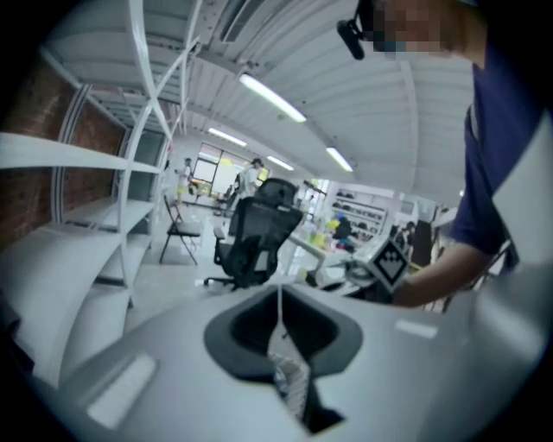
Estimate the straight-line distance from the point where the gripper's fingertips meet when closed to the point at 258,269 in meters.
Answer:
0.89

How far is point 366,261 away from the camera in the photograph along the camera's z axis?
159mm

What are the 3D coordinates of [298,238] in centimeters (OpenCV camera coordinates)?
(18.5, 15.4, 111.5)

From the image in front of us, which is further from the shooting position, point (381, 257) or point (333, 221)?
point (333, 221)

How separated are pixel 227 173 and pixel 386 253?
5.25 meters

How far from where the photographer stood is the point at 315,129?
2363mm

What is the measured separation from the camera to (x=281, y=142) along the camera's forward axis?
3.66 metres

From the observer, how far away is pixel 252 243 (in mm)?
941

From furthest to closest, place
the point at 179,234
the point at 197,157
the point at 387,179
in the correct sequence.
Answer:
the point at 197,157, the point at 387,179, the point at 179,234

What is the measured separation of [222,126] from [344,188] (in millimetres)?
4300

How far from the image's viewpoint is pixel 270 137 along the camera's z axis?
349.8 centimetres

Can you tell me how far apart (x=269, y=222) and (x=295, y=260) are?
68.53 inches

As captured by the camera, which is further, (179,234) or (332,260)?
(179,234)

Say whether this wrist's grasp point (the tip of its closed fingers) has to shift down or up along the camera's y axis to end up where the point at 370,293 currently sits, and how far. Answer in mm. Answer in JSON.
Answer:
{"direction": "down", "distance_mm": 54}

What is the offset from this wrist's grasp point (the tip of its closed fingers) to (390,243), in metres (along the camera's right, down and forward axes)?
(0.163, -0.020, 0.048)

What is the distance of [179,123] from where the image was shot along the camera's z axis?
8.500 feet

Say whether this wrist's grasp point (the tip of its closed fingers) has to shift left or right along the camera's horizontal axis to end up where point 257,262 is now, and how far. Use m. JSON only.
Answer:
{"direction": "left", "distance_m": 0.154}

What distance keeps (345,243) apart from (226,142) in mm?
5124

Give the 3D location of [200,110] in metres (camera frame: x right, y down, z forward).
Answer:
(-1.934, -2.824, 2.403)

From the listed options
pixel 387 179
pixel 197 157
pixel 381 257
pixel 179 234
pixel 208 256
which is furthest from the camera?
pixel 197 157

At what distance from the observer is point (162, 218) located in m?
2.30

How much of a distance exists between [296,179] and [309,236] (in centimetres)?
384.1

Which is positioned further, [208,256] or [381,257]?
[208,256]

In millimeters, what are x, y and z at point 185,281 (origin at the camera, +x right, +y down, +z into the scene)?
(-920, 611, 1073)

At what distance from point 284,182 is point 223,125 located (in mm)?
3508

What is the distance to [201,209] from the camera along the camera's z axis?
4321 mm

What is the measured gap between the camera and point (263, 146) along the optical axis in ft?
12.39
